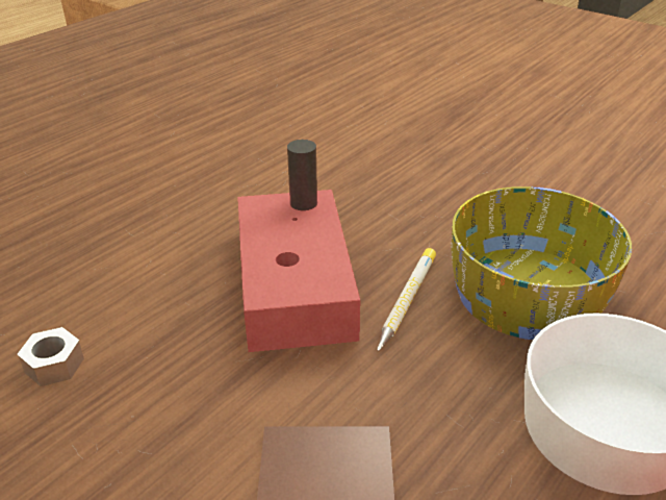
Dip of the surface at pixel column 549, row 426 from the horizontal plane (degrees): 85 deg
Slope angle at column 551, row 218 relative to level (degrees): 82 deg
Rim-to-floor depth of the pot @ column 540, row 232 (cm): 5.1 centimetres
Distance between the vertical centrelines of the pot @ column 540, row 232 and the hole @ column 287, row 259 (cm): 17.4 centimetres
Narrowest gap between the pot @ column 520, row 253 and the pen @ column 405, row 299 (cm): 2.0 centimetres
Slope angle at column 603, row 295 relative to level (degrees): 84 deg
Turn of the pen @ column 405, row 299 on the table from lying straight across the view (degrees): 67 deg
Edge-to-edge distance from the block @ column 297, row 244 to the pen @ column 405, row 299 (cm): 1.4 centimetres
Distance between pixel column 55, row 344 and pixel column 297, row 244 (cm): 17.4 centimetres
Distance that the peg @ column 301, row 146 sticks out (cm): 5.0 centimetres
